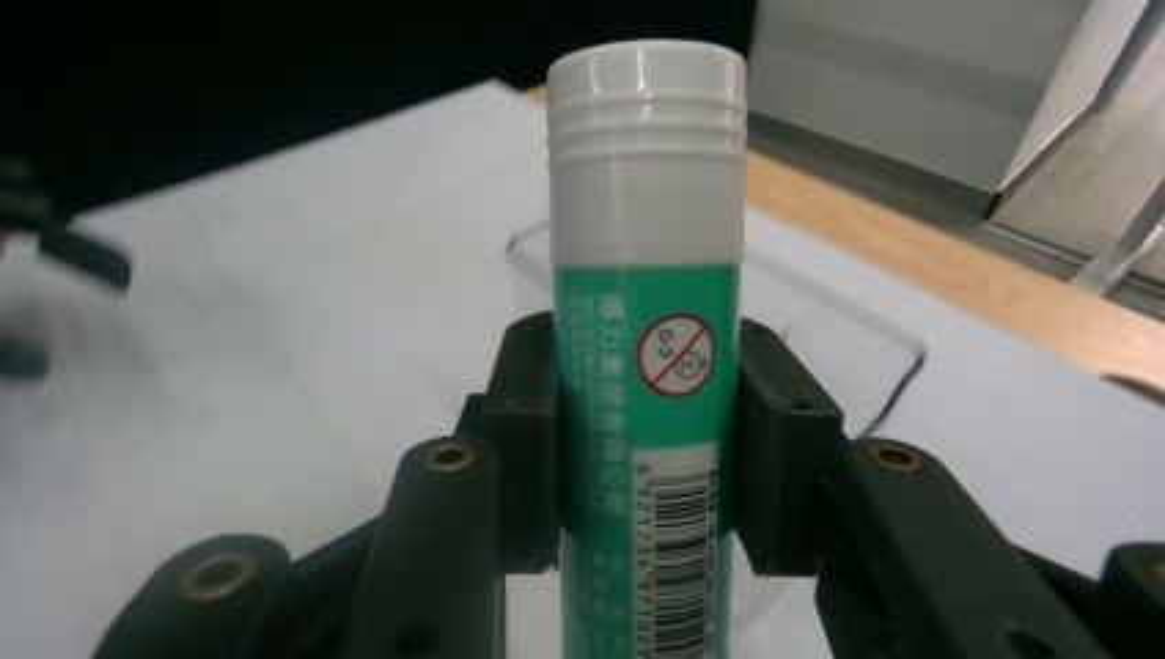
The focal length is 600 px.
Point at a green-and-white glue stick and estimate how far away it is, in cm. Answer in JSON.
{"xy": [644, 94], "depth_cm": 7.3}
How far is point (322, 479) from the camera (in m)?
0.264
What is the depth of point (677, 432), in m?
0.081
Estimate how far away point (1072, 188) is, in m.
1.636
